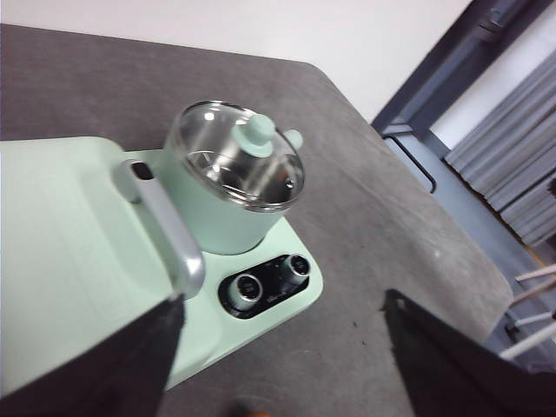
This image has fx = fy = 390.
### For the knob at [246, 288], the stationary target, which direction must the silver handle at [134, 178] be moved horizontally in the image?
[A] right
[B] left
A

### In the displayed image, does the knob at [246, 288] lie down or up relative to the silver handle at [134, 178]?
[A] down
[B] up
A

